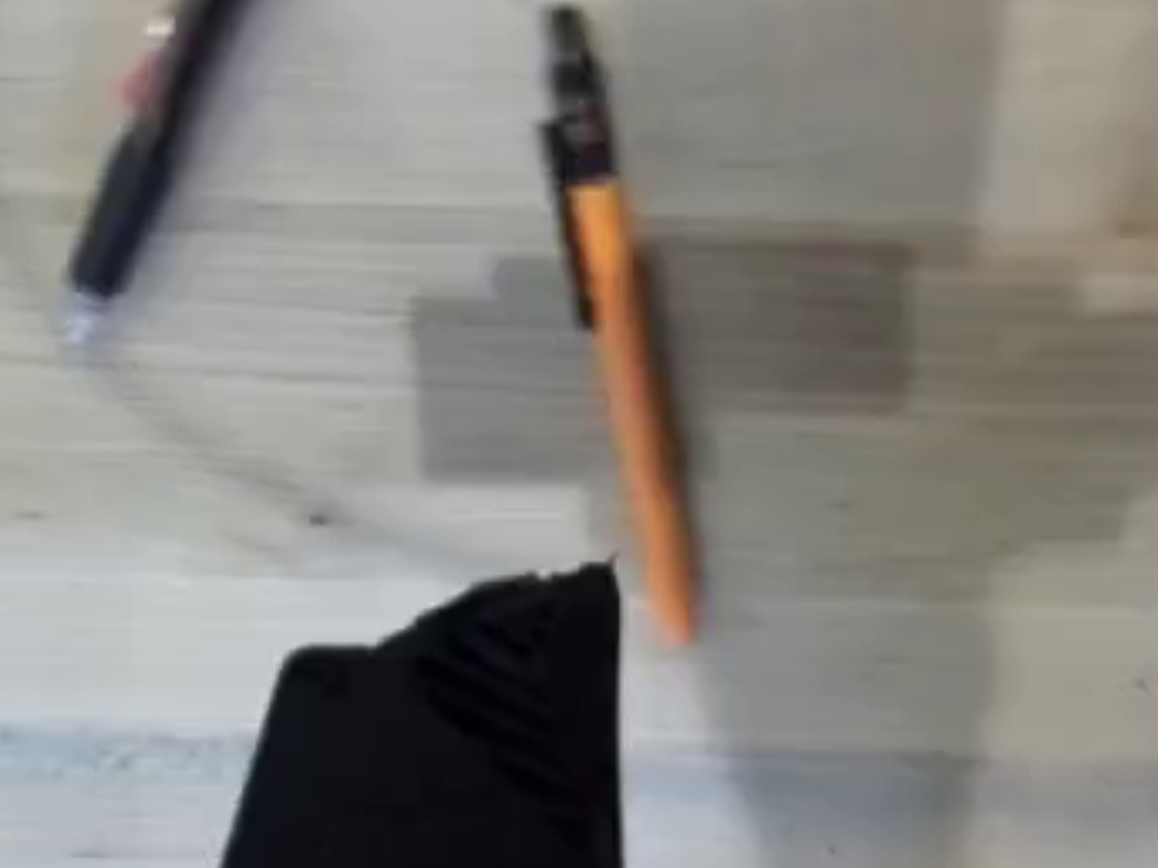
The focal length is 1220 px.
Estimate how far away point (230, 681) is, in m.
0.311
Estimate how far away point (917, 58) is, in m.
0.246
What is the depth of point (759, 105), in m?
0.250
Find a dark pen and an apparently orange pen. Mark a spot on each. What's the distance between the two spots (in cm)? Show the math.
Dark pen: pixel (166, 109), depth: about 24.3 cm
Apparently orange pen: pixel (577, 129), depth: about 24.4 cm
Offset in the image plane: about 8.1 cm
Depth offset = 24.4 - 24.3 = 0.1 cm
Straight-line distance = sqrt(offset in the image plane^2 + depth offset^2) = sqrt(8.1^2 + 0.1^2) = 8.1 cm
